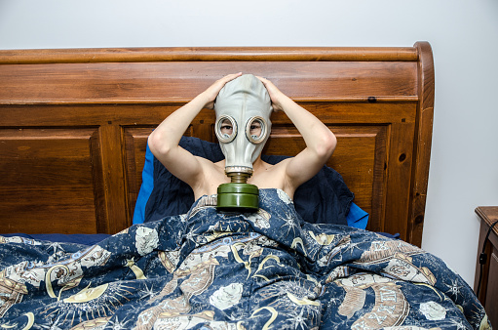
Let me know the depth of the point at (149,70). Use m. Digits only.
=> 1.75
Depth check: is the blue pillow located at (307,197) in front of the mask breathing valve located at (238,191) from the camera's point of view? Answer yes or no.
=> No
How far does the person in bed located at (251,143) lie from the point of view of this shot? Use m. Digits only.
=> 1.58
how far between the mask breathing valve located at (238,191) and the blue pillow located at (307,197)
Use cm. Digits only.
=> 32
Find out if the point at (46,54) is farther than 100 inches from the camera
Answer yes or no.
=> No
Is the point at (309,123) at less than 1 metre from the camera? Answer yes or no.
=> No
